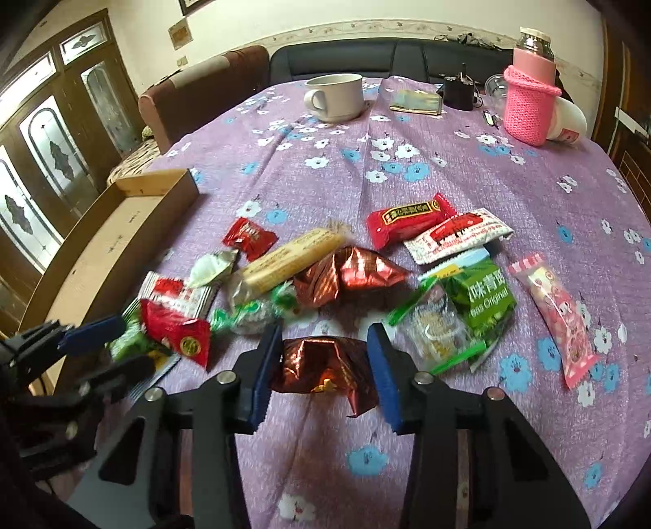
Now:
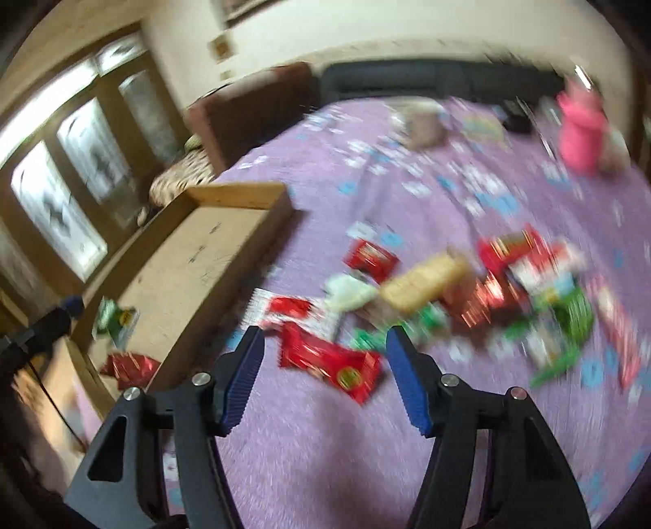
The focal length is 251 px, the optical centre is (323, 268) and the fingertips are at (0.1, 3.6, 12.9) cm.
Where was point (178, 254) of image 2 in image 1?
[103, 244]
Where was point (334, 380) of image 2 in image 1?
[178, 348]
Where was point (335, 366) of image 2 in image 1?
[178, 336]
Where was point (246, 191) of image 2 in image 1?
[157, 178]
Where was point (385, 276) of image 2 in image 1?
[260, 254]
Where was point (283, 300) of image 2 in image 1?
[162, 281]
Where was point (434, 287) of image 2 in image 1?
[296, 263]
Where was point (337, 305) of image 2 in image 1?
[196, 284]
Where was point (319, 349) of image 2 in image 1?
[167, 322]
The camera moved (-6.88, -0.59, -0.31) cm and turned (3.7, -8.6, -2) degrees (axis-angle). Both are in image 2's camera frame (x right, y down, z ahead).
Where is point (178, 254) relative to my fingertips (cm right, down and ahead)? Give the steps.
Same point in image 1: (103, 244)
Lens distortion: too large to triangulate
Depth ≈ 28.3 cm
Right of the camera ≈ -18.6 cm
Down from the camera ≈ -1.9 cm
Offset = (right, down, depth) - fingertips = (-18.6, -1.9, 28.3) - (0.1, 3.6, 12.9) = (-18.7, -5.5, 15.4) cm
Is that point where the fingertips would close? no
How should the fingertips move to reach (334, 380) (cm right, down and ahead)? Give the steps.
Same point in image 1: (178, 348)
Lens distortion: too large to triangulate
Depth ≈ 13.9 cm
Right of the camera ≈ 0.7 cm
Down from the camera ≈ 6.6 cm
Offset = (right, down, depth) - fingertips = (0.7, 6.6, 13.9) - (0.1, 3.6, 12.9) = (0.6, 3.0, 1.0) cm
Is that point where the fingertips would close? no
